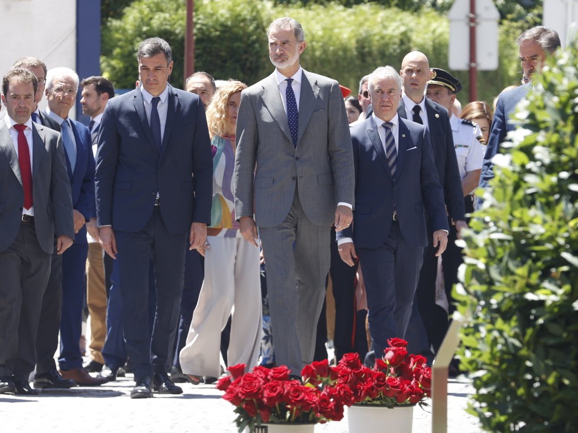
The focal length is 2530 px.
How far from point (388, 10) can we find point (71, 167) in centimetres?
4984

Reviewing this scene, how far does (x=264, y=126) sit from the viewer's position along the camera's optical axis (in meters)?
17.0

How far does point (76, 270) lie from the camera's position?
20.8 meters

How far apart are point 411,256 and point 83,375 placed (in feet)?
10.6

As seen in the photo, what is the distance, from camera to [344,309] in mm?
21218

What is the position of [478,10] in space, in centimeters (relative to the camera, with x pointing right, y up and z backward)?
(294, 319, -3915)

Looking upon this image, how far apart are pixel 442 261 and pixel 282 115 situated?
4.35 m

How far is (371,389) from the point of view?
13078 millimetres

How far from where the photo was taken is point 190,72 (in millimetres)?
44971

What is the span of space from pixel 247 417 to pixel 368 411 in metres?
1.17

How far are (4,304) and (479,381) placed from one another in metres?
9.68

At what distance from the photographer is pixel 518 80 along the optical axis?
217ft

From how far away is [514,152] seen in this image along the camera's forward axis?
8.89 meters

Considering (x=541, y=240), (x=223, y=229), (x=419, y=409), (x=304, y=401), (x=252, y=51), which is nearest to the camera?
(x=541, y=240)

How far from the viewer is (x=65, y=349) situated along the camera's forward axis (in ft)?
66.0

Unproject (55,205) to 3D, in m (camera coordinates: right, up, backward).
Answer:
(-1.74, 0.08, -18.85)

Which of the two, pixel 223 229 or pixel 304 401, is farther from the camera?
pixel 223 229

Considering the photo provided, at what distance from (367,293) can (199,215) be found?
1328mm

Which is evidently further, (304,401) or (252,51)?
(252,51)

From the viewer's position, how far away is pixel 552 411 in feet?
27.8

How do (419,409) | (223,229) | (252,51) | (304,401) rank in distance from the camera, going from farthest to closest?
(252,51) → (223,229) → (419,409) → (304,401)

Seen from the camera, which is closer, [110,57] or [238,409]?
[238,409]

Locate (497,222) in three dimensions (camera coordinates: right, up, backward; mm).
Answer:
(726, -20, -8819)
